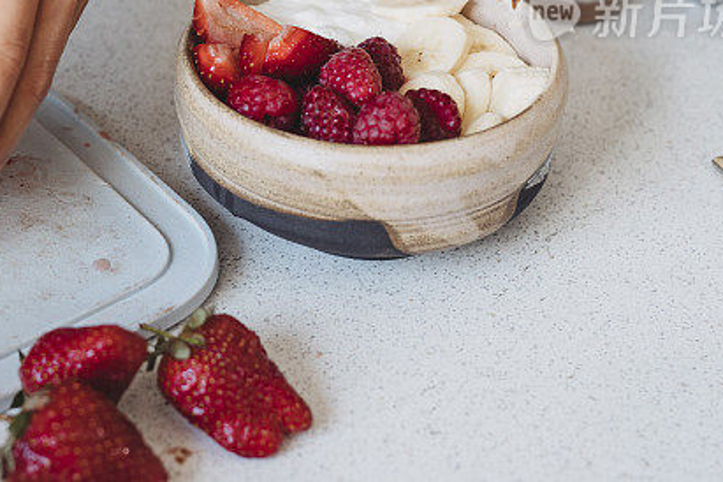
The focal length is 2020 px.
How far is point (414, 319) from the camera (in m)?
0.757
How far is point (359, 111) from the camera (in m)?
0.746
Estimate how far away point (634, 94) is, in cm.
87.4
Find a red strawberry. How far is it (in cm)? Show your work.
Location: (76, 440)
Endpoints: (9, 430), (159, 458)
Size in the image = sqrt((159 - 9)^2 + (458 - 430)^2) = 153 px
Real size: about 5.0 cm
Distance = focal length * real size / size in the image = 2020 * 5.0 / 153 = 66.0 cm
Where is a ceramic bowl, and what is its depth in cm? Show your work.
Location: (377, 173)
Endpoints: (190, 159), (560, 113)
Size in the image = sqrt((560 - 190)^2 + (159 - 113)^2) = 373 px
Real size: about 13.7 cm
Distance = focal length * real size / size in the image = 2020 * 13.7 / 373 = 74.2 cm
